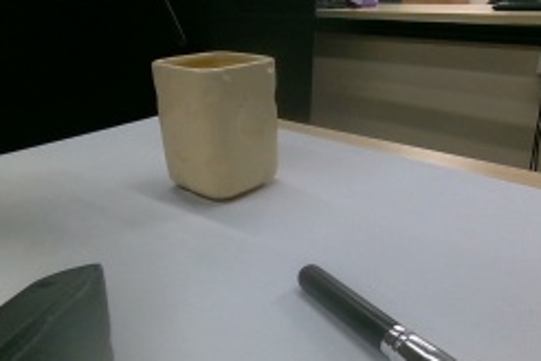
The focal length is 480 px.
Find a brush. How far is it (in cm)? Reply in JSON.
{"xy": [403, 353], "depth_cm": 22.0}
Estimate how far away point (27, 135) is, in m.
0.827
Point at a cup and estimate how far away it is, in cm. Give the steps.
Pixel: (216, 122)
Opposite edges: (161, 132), (279, 119)
Apparent size = sqrt((279 - 161)**2 + (132 - 119)**2) = 119 px
True size ~ 10.1 cm
Distance = focal length * true size / apparent size = 480 * 10.1 / 119 = 40.7 cm
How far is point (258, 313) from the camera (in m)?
0.271
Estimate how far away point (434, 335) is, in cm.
25.1
